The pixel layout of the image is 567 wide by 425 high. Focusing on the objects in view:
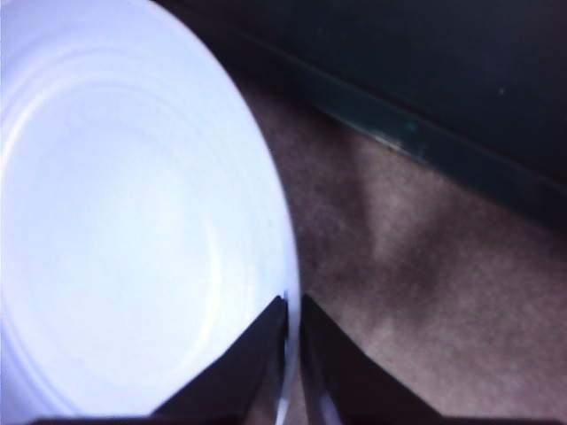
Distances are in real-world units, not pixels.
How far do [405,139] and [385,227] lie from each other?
0.088 feet

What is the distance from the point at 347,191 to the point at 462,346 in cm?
5.5

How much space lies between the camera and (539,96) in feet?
0.328

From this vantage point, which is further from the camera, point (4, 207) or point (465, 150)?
point (4, 207)

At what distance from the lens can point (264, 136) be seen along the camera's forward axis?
5.30 inches

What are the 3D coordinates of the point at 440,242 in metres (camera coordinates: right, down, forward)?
(0.043, 0.009, 0.115)

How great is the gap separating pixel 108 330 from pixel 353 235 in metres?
0.110

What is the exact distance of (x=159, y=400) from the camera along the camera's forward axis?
0.495 ft

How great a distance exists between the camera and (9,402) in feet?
0.586

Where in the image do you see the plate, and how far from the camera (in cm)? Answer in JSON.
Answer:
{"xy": [134, 221], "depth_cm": 15.6}

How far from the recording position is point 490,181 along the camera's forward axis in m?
0.104

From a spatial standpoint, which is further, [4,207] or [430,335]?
[4,207]

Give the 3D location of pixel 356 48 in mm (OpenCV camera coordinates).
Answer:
(19, -48, 118)

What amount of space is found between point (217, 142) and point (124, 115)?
0.044 metres

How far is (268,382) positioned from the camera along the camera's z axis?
0.286 ft

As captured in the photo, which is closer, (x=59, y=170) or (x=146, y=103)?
(x=146, y=103)

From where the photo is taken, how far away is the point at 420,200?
116mm

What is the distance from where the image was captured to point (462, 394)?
115mm
